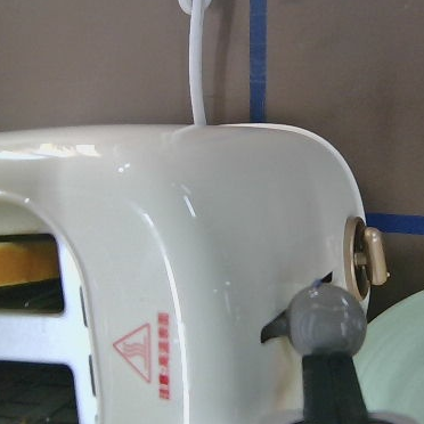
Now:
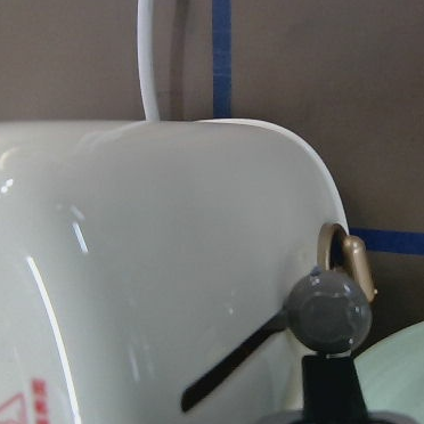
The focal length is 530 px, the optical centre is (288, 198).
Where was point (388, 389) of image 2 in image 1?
[397, 350]
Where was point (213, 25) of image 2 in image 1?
[251, 39]
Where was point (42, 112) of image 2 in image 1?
[100, 112]
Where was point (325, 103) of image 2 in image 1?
[348, 106]
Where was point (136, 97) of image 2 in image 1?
[183, 100]
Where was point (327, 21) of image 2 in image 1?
[350, 36]
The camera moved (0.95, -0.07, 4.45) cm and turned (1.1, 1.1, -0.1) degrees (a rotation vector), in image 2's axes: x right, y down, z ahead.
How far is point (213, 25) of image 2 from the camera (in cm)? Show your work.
Same point in image 1: (251, 39)
Lens distortion: small
With the camera's turn undone = (251, 39) rotated by (-1.1, -1.1, 0.1) degrees = (241, 50)
Parallax in x = 241 - 213 = 28 px
Pixels from centre = 241 - 288 = -47 px
Depth = (focal length · move right - pixels from centre · move ahead) / parallax = (530 · 0.95 - (-47) · 4.45) / 28 = (503.5 - (-209.15)) / 28 = 712.65 / 28 = 25.5 cm
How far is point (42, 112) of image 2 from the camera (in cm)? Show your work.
Same point in image 1: (100, 112)
Lens distortion: small
With the camera's turn undone = (100, 112) rotated by (-1.1, -1.1, 0.1) degrees = (89, 122)
Parallax in x = 89 - 42 = 47 px
Pixels from centre = 89 - 288 = -199 px
Depth = (focal length · move right - pixels from centre · move ahead) / parallax = (530 · 0.95 - (-199) · 4.45) / 47 = (503.5 - (-885.55)) / 47 = 1389.05 / 47 = 29.6 cm
